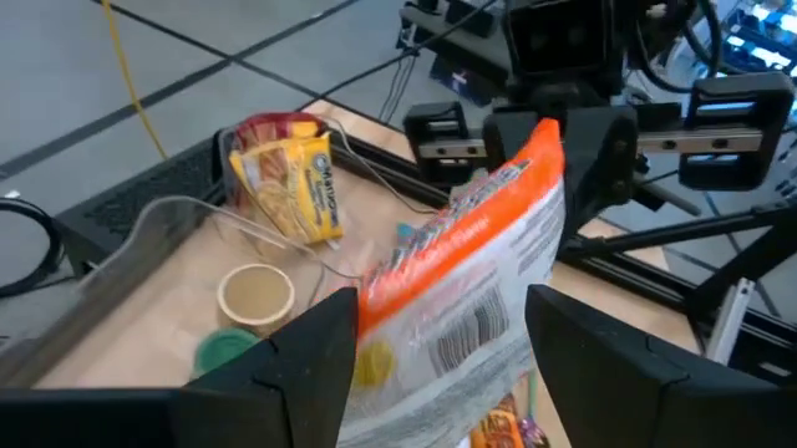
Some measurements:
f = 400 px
If a hook dragged the cup horizontally until it reached the nearer side edge of the picture, would it move right or left? Answer in JSON. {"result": "left"}
If a printer prints this photo starting from its top edge, which of the yellow ramen packet at (283, 168) or the cup gets printed first? Answer in JSON. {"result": "the yellow ramen packet"}
If a report wrongly lists one of the yellow ramen packet at (283, 168) or the cup as the larger, which one does it list? Answer in JSON. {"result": "the cup"}
If your backpack had only a little room left, which would be harder to squeeze in: the yellow ramen packet at (283, 168) or the cup? Answer in JSON. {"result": "the yellow ramen packet"}
Going from the bottom of the image toward the top, which do you get to later: the yellow ramen packet at (283, 168) or the cup? Answer in JSON. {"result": "the yellow ramen packet"}
